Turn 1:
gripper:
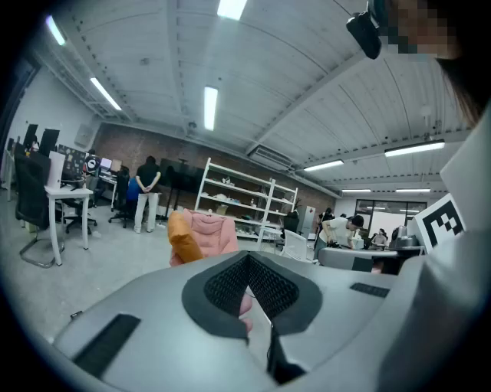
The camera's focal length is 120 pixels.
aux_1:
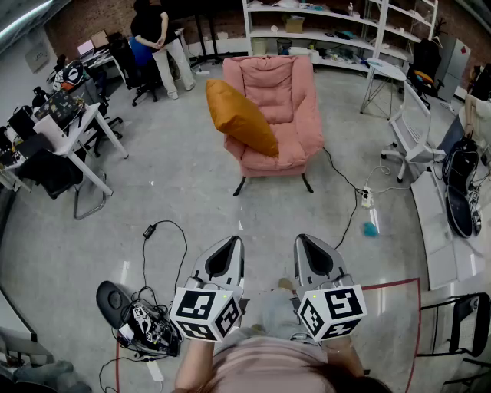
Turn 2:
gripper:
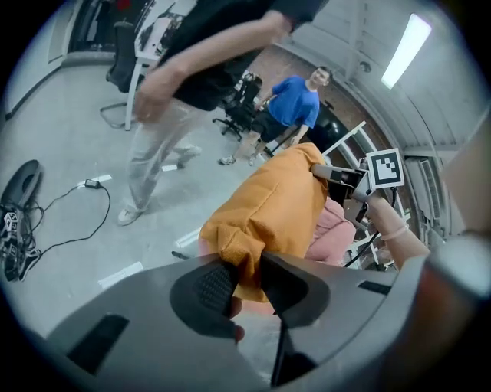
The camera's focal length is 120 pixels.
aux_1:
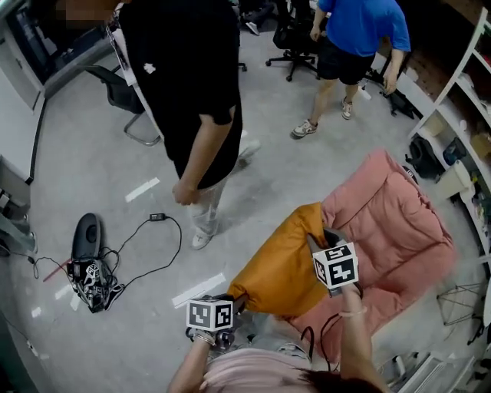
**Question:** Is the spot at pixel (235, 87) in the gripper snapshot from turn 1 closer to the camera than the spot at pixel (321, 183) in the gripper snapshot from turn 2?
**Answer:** nope

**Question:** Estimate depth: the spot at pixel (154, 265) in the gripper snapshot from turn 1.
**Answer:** roughly 1.17 m

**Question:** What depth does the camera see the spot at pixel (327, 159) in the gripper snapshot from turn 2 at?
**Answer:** roughly 1.92 m

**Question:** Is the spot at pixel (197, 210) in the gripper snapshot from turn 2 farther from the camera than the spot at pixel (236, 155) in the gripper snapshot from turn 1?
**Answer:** nope

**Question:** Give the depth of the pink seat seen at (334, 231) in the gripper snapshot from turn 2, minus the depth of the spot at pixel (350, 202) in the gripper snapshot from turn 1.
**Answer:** -4.26 m

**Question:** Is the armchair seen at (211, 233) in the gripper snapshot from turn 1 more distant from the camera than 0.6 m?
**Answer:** yep

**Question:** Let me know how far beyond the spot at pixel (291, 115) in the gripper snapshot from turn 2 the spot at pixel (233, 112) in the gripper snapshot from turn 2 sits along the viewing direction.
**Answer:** roughly 0.72 m

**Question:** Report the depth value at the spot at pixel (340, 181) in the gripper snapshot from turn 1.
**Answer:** roughly 4.19 m

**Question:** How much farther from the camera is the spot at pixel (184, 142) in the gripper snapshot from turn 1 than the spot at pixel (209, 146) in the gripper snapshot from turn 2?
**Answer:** 1.71 m

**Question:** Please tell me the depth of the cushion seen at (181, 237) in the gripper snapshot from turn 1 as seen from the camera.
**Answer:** roughly 0.62 m

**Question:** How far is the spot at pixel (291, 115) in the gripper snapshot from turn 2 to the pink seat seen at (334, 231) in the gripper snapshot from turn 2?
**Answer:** roughly 1.22 m

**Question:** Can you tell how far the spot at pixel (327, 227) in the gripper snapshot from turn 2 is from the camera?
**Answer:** roughly 0.63 m

